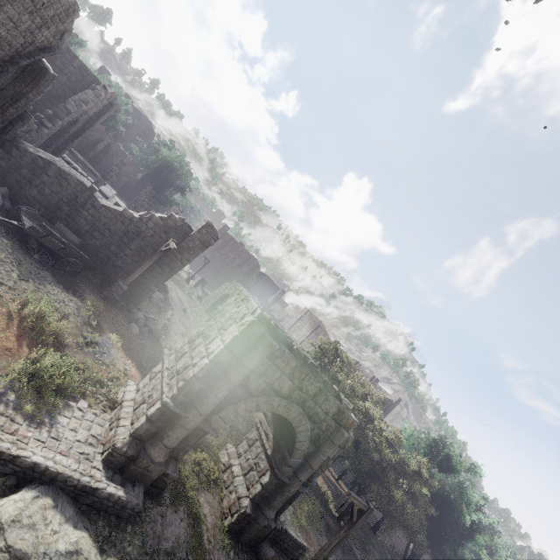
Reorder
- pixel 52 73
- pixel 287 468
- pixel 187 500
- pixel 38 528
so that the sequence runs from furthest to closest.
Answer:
pixel 52 73, pixel 287 468, pixel 187 500, pixel 38 528

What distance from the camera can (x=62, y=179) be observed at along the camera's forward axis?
554 inches

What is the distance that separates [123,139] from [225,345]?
179ft

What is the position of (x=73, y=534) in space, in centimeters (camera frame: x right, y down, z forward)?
(-467, 573, 631)

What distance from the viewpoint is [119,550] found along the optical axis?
277 inches

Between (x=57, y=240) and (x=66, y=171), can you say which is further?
(x=66, y=171)

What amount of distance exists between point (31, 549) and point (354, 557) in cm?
2240

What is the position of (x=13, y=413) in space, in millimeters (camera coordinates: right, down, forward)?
(-6460, 3235, 6789)

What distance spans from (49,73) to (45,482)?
48.6ft

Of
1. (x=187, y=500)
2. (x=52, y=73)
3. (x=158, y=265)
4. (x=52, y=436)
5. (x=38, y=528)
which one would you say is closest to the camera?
(x=38, y=528)

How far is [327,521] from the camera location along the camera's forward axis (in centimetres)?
1956

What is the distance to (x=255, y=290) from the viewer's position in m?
61.3

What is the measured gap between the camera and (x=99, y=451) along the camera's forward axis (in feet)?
26.2

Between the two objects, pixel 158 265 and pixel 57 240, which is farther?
pixel 158 265

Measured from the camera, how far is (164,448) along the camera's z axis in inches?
329

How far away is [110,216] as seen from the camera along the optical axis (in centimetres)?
1544

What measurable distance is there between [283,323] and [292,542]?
44087mm

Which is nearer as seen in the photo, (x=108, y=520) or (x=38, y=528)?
(x=38, y=528)

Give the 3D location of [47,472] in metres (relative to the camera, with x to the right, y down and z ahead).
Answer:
(-5.37, 4.44, 6.47)

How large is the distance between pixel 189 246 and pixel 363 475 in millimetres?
20453

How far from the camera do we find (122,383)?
10883 millimetres

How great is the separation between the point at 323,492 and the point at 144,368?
729 inches

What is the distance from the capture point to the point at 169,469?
28.7ft
